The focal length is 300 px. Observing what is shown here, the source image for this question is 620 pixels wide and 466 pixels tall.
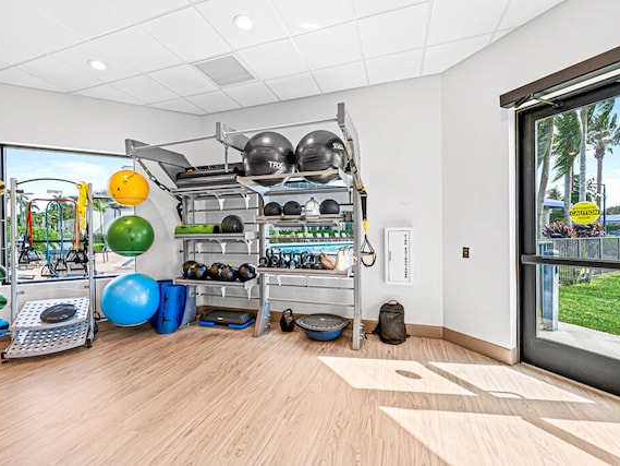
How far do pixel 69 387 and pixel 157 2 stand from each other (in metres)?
3.33

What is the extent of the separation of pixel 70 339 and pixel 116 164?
247 centimetres

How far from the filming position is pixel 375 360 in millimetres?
3161

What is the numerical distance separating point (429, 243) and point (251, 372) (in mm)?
2550

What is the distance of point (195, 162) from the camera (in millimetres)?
4862

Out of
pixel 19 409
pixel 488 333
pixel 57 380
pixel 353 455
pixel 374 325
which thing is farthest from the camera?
pixel 374 325

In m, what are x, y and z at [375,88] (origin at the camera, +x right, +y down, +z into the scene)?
(0.85, -1.88, 4.00)

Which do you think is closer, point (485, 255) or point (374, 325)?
point (485, 255)

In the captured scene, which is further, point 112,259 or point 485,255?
point 112,259

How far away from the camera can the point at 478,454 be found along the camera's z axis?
6.05ft

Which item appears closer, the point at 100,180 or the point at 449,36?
the point at 449,36

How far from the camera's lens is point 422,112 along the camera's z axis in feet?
12.5

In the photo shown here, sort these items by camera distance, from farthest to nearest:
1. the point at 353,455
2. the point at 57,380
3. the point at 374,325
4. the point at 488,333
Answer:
the point at 374,325 > the point at 488,333 > the point at 57,380 > the point at 353,455

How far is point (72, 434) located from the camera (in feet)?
6.40

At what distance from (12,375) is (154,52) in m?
3.46

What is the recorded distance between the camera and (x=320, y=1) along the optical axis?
2501 millimetres

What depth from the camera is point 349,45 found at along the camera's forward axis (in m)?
3.12

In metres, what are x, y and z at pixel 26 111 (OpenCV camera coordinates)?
(-3.64, -1.55, 3.76)

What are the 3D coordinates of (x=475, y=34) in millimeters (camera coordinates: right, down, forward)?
(1592, -1913, 2983)

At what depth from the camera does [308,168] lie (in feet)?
10.1

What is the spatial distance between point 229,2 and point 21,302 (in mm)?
4350

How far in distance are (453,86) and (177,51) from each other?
3099mm

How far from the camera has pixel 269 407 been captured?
2.30 m
